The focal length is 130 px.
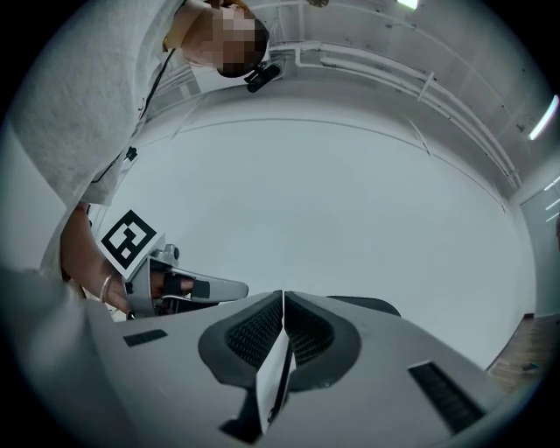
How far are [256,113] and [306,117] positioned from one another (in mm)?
444

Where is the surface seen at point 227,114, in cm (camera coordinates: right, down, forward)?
(-52.9, -107.5, 100.9)

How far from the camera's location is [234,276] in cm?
47.5

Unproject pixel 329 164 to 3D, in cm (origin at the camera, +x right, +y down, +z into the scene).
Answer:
(25.9, -32.3, 65.6)

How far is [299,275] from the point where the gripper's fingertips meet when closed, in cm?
38.7

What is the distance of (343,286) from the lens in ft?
1.421

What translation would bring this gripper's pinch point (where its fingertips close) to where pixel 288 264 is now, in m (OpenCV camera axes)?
(0.033, 0.097, 0.374)

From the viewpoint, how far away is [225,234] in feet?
1.785

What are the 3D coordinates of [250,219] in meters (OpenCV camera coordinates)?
(-0.133, -0.023, 0.562)

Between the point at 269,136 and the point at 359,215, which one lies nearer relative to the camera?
the point at 359,215

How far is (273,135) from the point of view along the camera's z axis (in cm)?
78.8

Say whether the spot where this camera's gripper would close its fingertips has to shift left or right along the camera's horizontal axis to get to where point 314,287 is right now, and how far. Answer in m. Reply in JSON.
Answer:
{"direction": "right", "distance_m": 0.126}

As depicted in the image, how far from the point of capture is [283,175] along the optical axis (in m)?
0.643

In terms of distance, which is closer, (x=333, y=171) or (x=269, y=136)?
(x=333, y=171)

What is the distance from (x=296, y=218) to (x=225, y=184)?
0.417 meters

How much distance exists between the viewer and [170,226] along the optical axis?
581mm

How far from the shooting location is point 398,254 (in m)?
0.453

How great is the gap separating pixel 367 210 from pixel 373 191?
0.128m

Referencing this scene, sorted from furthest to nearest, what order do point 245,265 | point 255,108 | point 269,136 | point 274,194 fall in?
point 255,108, point 269,136, point 274,194, point 245,265

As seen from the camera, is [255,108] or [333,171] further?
[255,108]

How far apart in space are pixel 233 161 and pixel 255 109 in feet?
2.425

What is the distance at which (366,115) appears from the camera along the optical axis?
884mm

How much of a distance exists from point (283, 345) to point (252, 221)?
50.1cm

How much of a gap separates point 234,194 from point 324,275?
21.06 inches

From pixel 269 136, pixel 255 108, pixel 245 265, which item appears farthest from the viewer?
pixel 255 108

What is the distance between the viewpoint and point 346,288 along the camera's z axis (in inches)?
16.90

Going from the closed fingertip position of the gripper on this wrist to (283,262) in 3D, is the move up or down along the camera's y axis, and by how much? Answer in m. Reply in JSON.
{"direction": "down", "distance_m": 0.089}
